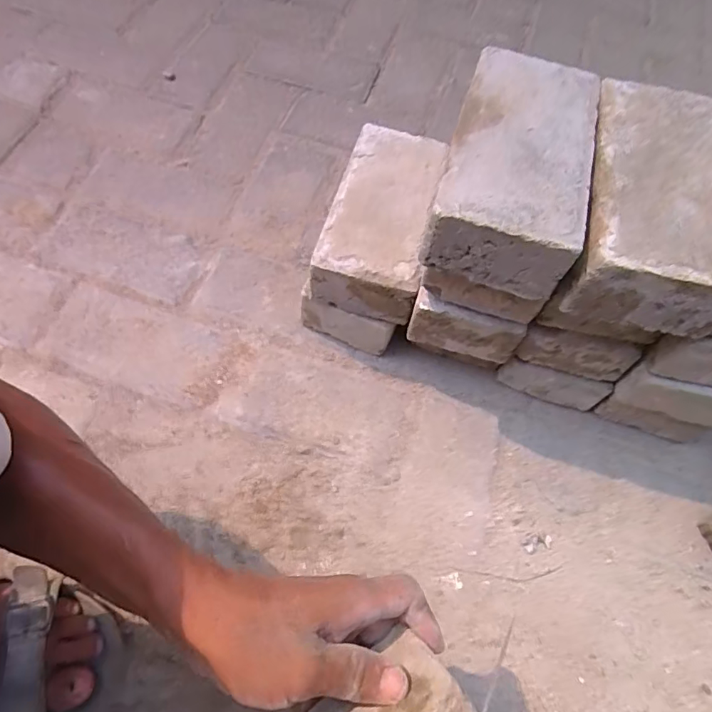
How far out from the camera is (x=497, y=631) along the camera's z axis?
0.443 meters

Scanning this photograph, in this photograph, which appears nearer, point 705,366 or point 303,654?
point 303,654

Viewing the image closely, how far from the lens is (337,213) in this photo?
0.465m

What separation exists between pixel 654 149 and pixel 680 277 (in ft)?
0.386

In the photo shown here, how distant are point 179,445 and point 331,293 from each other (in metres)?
0.229

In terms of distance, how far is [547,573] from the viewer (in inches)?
18.49

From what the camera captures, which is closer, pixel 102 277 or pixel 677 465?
pixel 677 465

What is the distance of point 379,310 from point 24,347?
1.305 feet

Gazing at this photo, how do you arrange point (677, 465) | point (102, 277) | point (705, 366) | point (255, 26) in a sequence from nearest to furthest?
point (705, 366), point (677, 465), point (102, 277), point (255, 26)

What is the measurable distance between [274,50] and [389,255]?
1.653 feet

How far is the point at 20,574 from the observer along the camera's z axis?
0.416 m

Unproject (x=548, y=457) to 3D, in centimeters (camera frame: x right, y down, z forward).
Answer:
(20.6, 10.8, 51.2)

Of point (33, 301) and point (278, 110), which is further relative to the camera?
point (278, 110)

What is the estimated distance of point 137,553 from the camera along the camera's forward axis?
258 mm

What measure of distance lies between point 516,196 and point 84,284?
49.3cm

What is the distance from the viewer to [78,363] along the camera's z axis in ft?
1.739

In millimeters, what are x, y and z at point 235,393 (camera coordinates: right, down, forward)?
(-133, 41, 531)

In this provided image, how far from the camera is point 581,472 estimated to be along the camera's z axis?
1.662 feet

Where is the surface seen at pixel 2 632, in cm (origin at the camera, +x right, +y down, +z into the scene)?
(-28.2, 22.0, 38.7)

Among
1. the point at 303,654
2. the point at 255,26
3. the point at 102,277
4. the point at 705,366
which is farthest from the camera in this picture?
the point at 255,26

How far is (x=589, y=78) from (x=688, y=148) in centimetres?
10.0

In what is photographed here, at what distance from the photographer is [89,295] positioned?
561mm

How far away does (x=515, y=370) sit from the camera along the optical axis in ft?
1.659
